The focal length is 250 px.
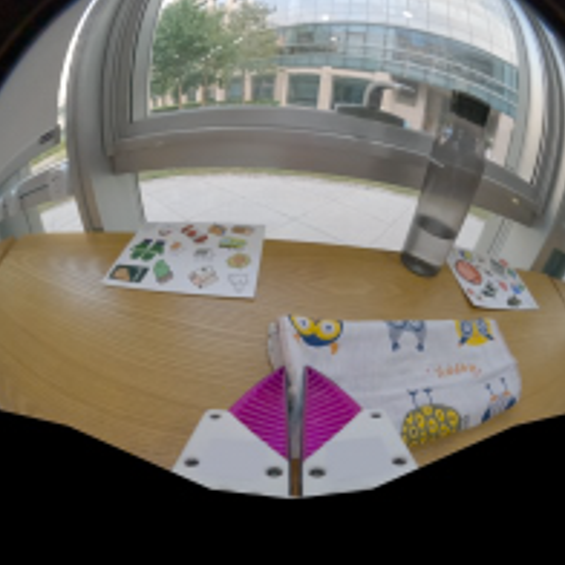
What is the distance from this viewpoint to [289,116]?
0.349m

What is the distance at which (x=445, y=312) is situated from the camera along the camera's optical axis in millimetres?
280

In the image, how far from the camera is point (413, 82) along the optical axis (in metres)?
0.293

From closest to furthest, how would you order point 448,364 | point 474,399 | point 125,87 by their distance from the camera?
point 474,399 → point 448,364 → point 125,87

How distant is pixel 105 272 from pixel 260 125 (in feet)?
1.115

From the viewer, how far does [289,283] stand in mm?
311

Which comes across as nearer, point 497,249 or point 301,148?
point 301,148

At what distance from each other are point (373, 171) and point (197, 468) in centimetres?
44.0

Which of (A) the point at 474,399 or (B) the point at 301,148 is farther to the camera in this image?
(B) the point at 301,148

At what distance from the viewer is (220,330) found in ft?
0.834

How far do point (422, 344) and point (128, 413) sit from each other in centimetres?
29.4

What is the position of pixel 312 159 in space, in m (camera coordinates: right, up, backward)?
(0.048, 0.199, -0.375)

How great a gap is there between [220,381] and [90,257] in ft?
1.033

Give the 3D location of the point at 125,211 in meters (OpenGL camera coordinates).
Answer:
(-0.343, 0.148, -0.454)

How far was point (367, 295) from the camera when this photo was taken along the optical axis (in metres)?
0.300

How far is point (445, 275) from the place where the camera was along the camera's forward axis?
337 millimetres

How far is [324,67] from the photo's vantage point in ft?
1.010

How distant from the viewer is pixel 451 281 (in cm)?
32.8

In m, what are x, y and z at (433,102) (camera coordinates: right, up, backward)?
(0.279, 0.332, -0.309)

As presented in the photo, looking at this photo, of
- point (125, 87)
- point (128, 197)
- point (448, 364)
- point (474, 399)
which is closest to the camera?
point (474, 399)

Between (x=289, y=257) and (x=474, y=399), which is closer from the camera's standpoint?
(x=474, y=399)

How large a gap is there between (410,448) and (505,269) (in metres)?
0.428

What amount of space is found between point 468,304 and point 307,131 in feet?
1.197
